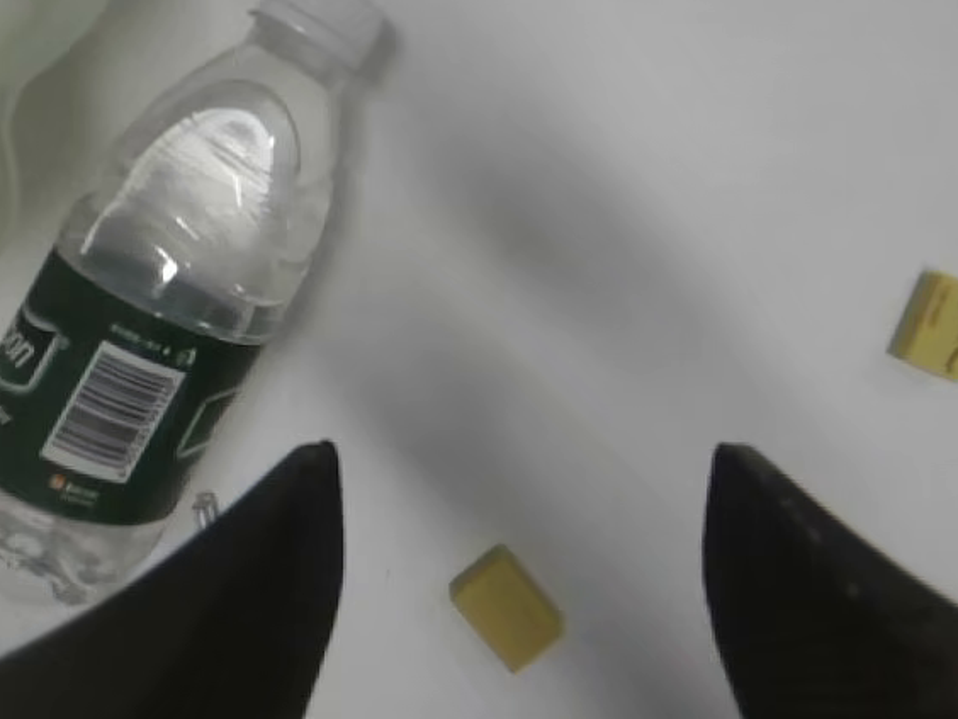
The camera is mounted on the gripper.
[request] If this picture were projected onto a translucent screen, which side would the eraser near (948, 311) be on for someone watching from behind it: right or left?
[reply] Left
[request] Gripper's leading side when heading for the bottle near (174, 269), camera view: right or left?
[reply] Left
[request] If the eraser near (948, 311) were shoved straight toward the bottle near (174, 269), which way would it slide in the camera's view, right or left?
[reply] Left
